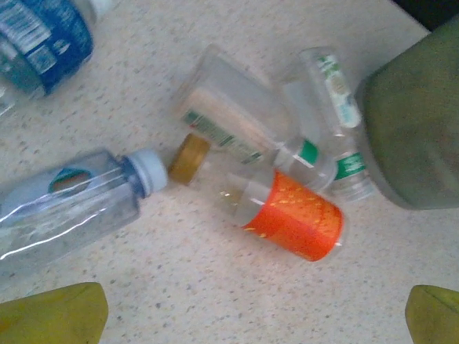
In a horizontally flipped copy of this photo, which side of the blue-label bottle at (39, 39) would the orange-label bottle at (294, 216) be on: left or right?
left
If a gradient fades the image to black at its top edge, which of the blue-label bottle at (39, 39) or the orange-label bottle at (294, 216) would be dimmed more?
the blue-label bottle
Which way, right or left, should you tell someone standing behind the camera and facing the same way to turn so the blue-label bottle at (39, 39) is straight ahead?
left
